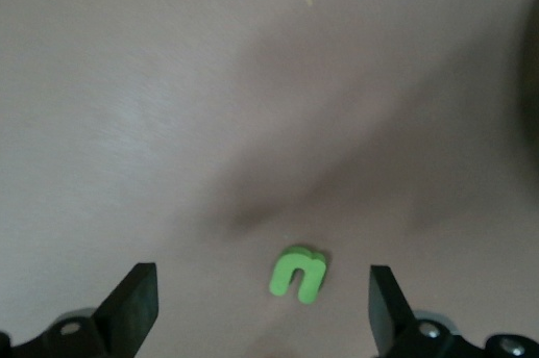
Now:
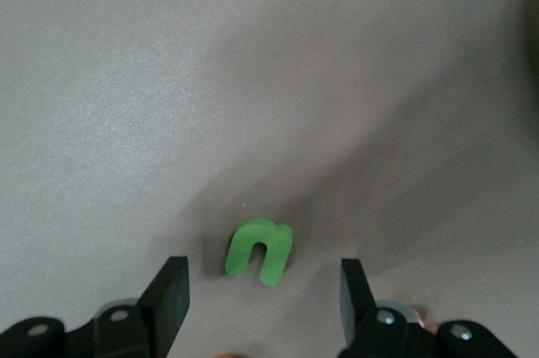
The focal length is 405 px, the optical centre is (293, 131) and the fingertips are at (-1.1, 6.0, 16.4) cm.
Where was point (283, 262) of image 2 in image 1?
[317, 284]
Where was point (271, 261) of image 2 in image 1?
[308, 284]
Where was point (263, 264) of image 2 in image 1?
[301, 286]
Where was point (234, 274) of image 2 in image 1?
[276, 293]
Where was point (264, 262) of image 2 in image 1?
[301, 284]
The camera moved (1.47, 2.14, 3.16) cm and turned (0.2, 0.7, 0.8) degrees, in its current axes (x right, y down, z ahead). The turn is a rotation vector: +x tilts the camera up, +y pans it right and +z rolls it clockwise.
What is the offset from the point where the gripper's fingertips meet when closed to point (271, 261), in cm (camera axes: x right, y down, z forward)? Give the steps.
In image 1: (308, 284)
Lens distortion: small
Corrected for the turn = (308, 284) rotated by (-0.2, -0.7, -0.8) degrees = (305, 285)
Disparity in x = 305 - 271 = 34 px
Pixels from centre = 305 - 293 = 12 px
Depth = (focal length × move right - pixels from centre × move ahead) / disparity = (405 × 1.47 - 12 × 3.16) / 34 = (595.35 - 37.92) / 34 = 557.43 / 34 = 16.4 cm
Right of the camera = (x - centre x) × depth / focal length = (271 - 293) × 16.4 / 405 = -0.9 cm
Down from the camera = (y - centre y) × depth / focal length = (261 - 131) × 16.4 / 405 = 5.3 cm
From the fingertips = (right, down, depth) - fingertips = (-0.9, 5.3, 16.4) - (-1.1, 6.0, 16.4) = (0.2, -0.7, 0.0) cm
Between the fingers? yes
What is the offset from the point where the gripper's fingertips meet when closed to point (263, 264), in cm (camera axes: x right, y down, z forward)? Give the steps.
In image 1: (301, 286)
Lens distortion: small
Corrected for the turn = (301, 286) rotated by (-0.2, -0.7, -0.8) degrees = (298, 287)
Disparity in x = 298 - 263 = 35 px
Pixels from centre = 298 - 293 = 5 px
Depth = (focal length × move right - pixels from centre × move ahead) / disparity = (405 × 1.47 - 5 × 3.16) / 35 = (595.35 - 15.8) / 35 = 579.55 / 35 = 16.6 cm
Right of the camera = (x - centre x) × depth / focal length = (263 - 293) × 16.6 / 405 = -1.2 cm
Down from the camera = (y - centre y) × depth / focal length = (264 - 131) × 16.6 / 405 = 5.5 cm
From the fingertips = (right, down, depth) - fingertips = (-1.2, 5.5, 16.6) - (-1.1, 6.0, 16.4) = (-0.1, -0.5, 0.2) cm
Between the fingers? yes
